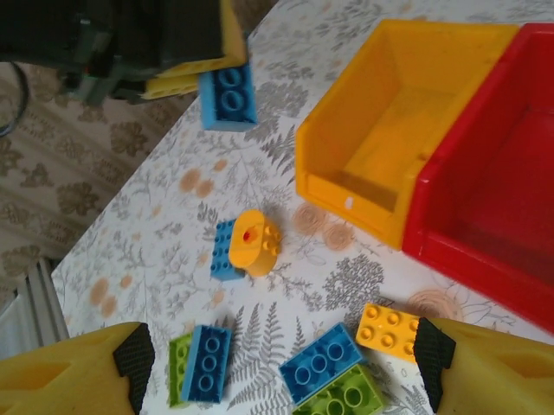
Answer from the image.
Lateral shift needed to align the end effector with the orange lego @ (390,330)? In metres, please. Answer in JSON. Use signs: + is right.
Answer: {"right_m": 0.08}
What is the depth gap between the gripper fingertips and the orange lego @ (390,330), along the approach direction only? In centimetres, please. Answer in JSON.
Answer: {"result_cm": 11}
